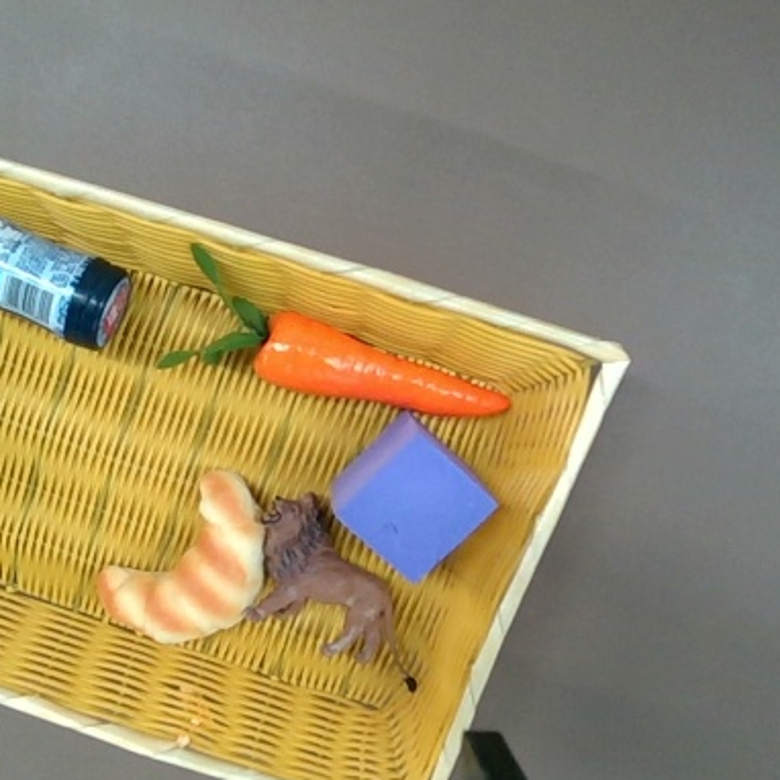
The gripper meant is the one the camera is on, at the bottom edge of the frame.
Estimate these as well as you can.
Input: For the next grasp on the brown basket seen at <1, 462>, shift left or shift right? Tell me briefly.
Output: Left for the brown basket seen at <1, 462>.
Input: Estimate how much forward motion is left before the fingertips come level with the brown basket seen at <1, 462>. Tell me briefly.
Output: About 32.9cm.
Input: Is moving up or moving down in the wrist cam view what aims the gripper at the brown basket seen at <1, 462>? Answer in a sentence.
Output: It has to go up to point at the brown basket seen at <1, 462>.
